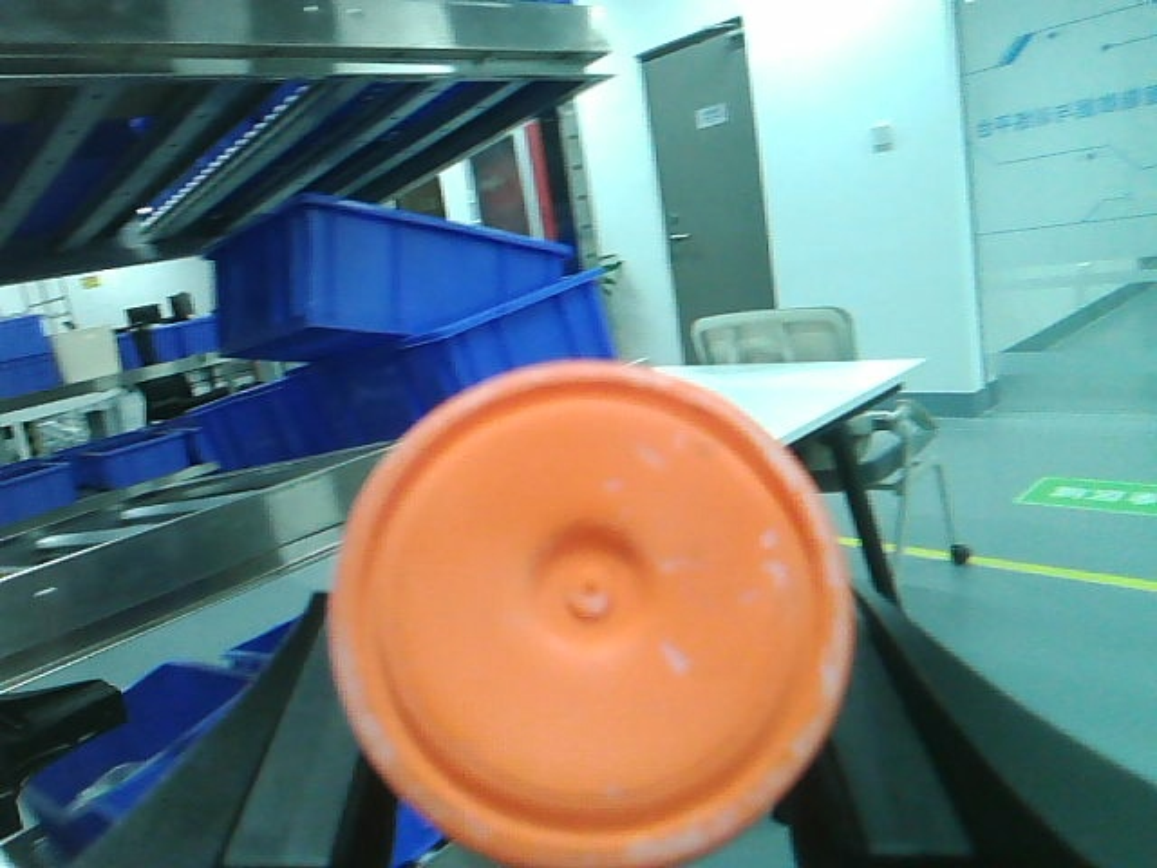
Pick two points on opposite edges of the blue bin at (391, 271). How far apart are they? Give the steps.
Actual size ≈ 16.3 cm
Opposite edges: (382, 208), (401, 335)
Apparent size = √((401 − 382)² + (335 − 208)²) = 128 px
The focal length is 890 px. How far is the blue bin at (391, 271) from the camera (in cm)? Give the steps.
Depth = focal length × actual size / apparent size = 890 × 16.3 / 128 = 113.3 cm
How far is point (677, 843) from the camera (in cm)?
7.7
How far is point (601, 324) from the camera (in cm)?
134.2
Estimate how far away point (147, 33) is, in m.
0.849
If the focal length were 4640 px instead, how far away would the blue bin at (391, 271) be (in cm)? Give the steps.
Depth = focal length × actual size / apparent size = 4640 × 16.3 / 128 = 590.9 cm
